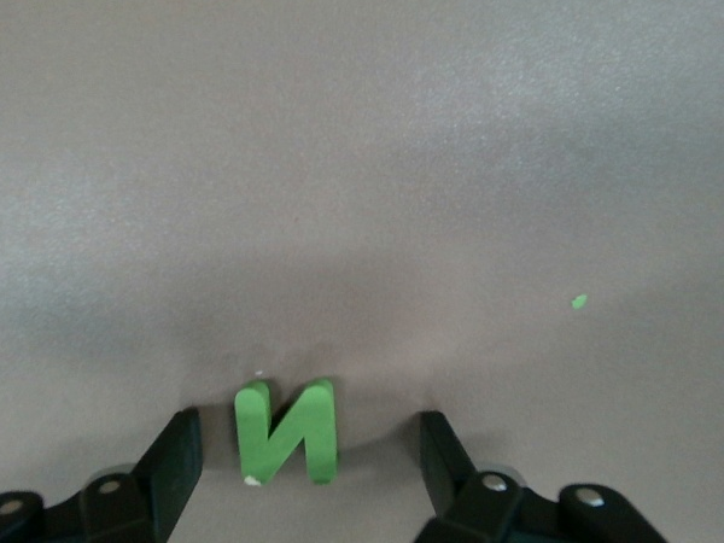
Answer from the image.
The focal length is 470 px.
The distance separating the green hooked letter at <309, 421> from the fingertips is 24 mm.
